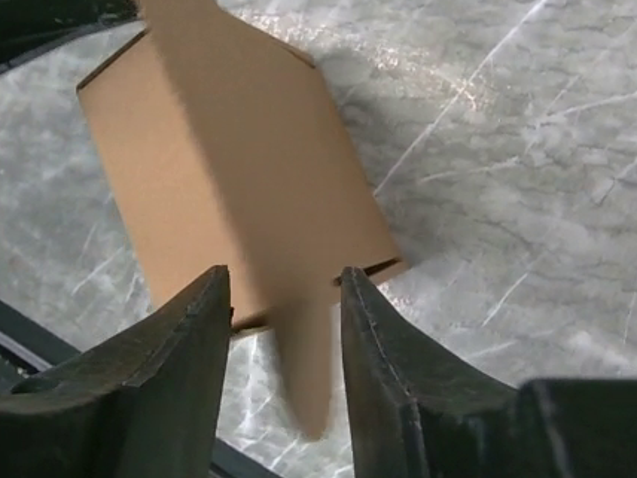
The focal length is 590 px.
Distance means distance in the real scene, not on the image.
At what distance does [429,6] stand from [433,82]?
35 millimetres

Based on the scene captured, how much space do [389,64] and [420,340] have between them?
20.3cm

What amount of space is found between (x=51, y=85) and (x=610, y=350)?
0.341 metres

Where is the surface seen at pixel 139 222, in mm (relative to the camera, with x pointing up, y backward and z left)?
(6, -201, 62)

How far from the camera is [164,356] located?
0.291ft

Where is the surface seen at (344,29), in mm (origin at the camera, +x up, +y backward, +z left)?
(103, -283, -13)

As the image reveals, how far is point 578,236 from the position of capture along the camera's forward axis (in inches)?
9.83

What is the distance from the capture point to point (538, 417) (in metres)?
0.034

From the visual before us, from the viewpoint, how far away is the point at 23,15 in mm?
179

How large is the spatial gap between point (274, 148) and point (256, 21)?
134 millimetres

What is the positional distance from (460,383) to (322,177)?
0.157 meters

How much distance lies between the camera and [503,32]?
0.255 metres

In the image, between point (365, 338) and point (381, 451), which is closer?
point (381, 451)

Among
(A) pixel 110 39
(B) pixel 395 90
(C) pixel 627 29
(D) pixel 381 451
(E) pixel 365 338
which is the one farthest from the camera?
(A) pixel 110 39

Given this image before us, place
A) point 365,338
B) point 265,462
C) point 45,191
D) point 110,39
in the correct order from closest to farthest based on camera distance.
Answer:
point 365,338, point 265,462, point 110,39, point 45,191

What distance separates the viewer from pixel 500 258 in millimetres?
262

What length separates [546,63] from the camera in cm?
24.9

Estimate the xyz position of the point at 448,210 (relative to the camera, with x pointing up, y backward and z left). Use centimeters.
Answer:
(1.3, -27.0, -6.0)

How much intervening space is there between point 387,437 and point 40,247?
1.165 feet

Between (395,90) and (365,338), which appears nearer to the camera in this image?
(365,338)

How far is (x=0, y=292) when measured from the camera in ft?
1.264

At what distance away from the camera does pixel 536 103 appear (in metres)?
0.252

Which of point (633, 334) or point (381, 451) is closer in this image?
point (381, 451)
